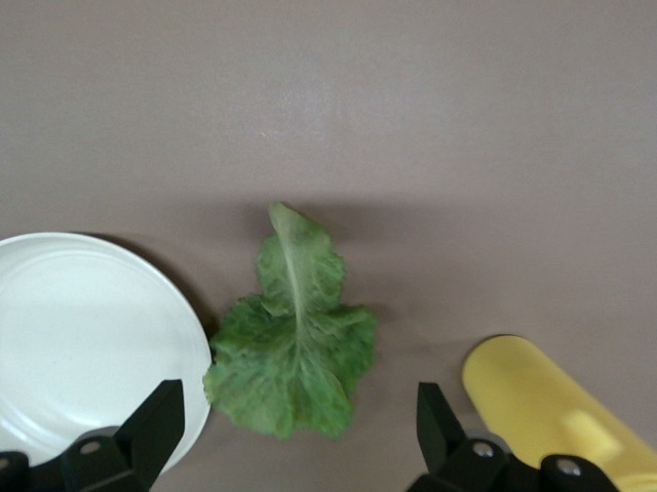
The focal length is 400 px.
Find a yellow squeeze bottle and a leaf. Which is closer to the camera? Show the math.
Yellow squeeze bottle: pixel (554, 400), depth ≈ 22.0 cm
Leaf: pixel (293, 338), depth ≈ 28.2 cm
Depths: 22.0 < 28.2
Answer: yellow squeeze bottle
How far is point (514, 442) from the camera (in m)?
0.221
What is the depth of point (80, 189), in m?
0.275
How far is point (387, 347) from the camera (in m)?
0.304
